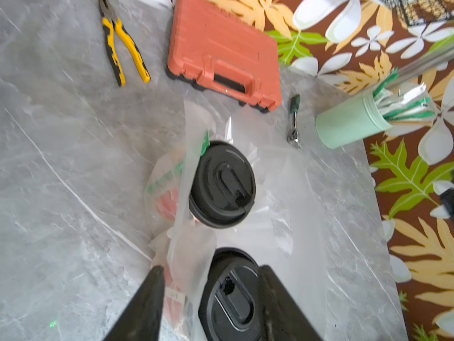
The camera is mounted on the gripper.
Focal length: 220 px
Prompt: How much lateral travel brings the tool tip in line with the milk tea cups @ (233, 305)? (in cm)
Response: Around 2.0 cm right.

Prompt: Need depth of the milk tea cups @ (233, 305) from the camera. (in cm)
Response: Depth: 19.7 cm.

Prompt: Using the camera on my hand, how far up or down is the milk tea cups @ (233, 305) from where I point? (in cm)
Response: A correction of 11.2 cm down.

